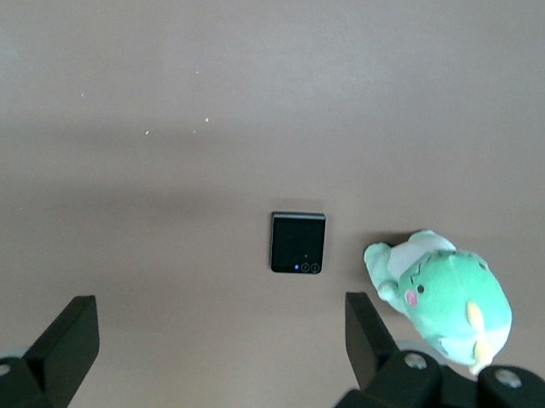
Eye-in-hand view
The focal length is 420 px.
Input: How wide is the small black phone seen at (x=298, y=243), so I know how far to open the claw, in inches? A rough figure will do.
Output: 3 in.
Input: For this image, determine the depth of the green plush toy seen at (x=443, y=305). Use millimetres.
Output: 407 mm.
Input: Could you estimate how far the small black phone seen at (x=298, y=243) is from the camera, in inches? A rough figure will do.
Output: 23 in.
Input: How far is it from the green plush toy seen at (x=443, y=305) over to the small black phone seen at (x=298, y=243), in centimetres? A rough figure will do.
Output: 21 cm.
